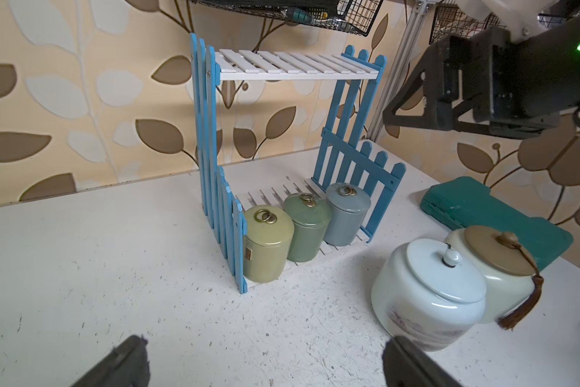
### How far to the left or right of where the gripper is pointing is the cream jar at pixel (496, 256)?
34.2 cm right

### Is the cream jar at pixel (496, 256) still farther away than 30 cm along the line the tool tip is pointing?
Nope

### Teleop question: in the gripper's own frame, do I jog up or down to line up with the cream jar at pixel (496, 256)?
Down

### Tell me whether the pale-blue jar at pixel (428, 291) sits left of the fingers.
Nope

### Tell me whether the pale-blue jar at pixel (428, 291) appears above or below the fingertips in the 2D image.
Above

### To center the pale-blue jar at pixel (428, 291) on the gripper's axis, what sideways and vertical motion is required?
19.9 cm right, 13.7 cm down

